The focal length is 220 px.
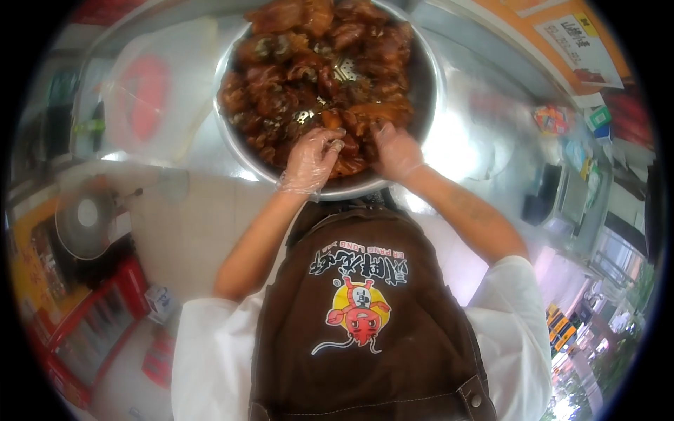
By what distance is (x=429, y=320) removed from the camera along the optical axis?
8.11 inches

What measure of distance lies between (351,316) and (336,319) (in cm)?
2.0

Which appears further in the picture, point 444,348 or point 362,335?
point 362,335

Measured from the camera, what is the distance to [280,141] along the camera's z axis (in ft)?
1.705

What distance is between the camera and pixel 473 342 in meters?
0.163

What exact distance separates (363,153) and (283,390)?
1.727 feet

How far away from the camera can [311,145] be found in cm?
36.7

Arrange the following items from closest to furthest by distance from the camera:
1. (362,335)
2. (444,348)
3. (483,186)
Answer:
(444,348) → (362,335) → (483,186)

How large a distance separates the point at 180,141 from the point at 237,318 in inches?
28.11

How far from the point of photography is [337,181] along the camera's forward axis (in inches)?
23.22

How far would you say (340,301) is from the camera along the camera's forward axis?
23.6 centimetres

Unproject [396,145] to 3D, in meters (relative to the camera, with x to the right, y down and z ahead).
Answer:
(0.129, -0.144, 0.413)

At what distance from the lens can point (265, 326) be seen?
8.13 inches

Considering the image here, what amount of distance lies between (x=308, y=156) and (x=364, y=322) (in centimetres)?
27.9

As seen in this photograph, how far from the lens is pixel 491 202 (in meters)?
0.640

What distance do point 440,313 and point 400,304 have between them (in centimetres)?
5.3

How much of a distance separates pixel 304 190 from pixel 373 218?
0.129 m

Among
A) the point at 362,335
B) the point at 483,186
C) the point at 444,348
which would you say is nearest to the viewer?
the point at 444,348

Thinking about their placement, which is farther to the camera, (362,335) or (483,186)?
(483,186)

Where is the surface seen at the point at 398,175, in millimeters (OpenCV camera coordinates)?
(125, -76, 402)

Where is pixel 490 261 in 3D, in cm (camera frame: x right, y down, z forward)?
(27.9, 8.3, 30.2)

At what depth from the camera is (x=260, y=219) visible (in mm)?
367
